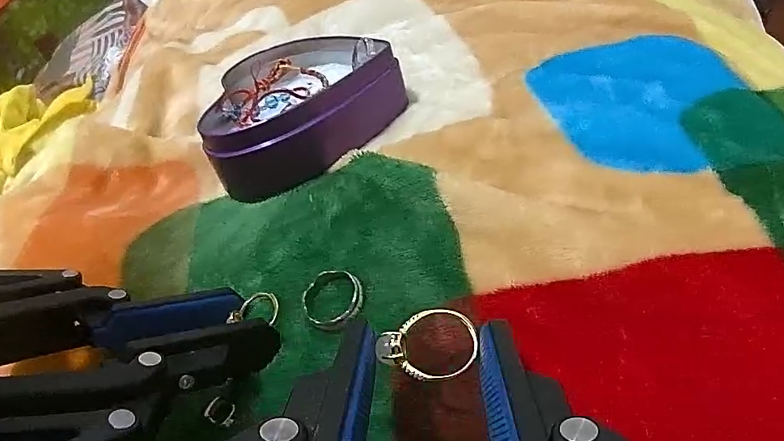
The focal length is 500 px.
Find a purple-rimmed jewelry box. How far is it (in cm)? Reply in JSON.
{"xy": [284, 150], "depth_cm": 20.6}
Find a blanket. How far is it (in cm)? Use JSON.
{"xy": [612, 169], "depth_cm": 17.4}
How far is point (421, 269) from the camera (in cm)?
16.6
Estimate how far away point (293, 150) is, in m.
0.207
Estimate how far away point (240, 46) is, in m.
0.336
